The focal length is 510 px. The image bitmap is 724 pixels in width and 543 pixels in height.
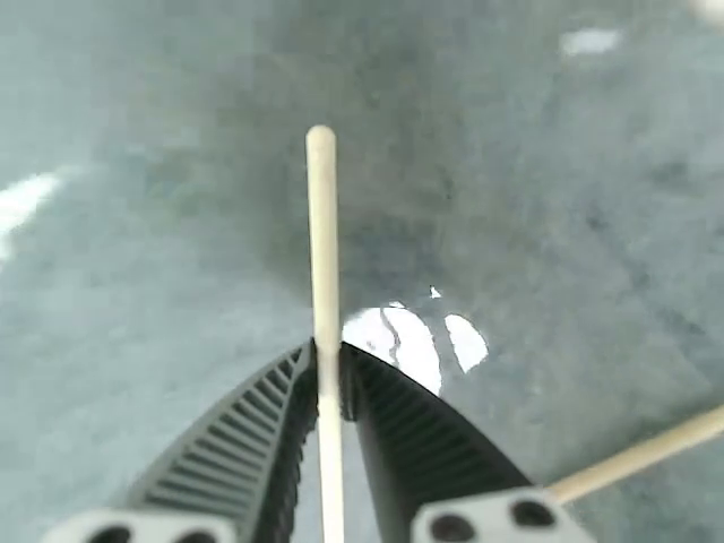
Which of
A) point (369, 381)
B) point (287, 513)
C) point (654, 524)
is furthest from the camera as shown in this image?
point (654, 524)

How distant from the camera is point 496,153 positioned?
0.407 feet

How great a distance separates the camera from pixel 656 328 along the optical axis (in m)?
0.141

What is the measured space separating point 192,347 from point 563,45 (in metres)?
0.123

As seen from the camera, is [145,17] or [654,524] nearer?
[145,17]

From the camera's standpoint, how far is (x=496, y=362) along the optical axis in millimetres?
147

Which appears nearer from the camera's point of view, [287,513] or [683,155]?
[287,513]

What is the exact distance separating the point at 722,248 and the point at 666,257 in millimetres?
14

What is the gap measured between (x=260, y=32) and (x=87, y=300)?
0.087m

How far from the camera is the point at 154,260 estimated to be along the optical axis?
0.454 ft

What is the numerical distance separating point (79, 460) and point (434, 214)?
13.8 centimetres

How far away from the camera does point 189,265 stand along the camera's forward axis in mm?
138

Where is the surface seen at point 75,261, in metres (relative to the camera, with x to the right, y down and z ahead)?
(-0.077, -0.003, 0.139)

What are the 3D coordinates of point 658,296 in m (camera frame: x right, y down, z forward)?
(0.080, 0.007, 0.138)

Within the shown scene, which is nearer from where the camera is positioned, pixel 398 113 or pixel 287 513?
pixel 287 513

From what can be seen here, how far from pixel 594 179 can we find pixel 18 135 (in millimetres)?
142

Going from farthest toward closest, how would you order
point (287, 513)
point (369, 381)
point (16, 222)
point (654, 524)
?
point (654, 524) → point (16, 222) → point (369, 381) → point (287, 513)

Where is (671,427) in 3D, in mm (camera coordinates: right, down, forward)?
(93, 46, 153)

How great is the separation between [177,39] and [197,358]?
0.085 m

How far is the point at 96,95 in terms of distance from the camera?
4.77 inches

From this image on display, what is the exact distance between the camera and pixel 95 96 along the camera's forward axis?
12.1cm

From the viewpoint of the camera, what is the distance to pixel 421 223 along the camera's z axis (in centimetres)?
13.2

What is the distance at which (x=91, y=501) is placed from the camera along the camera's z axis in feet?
0.564
